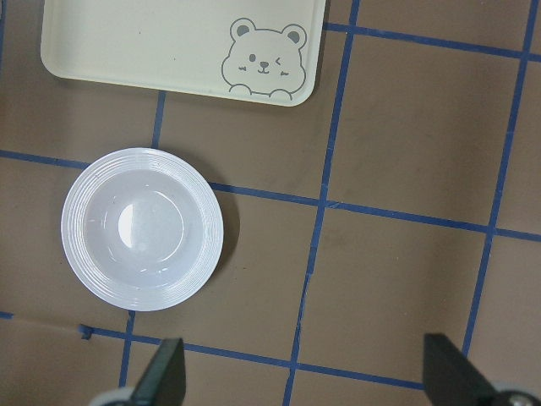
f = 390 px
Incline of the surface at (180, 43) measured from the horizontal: 0°
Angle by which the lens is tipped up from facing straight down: 5°
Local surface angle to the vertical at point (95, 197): 67°
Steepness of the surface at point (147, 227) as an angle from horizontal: 1°
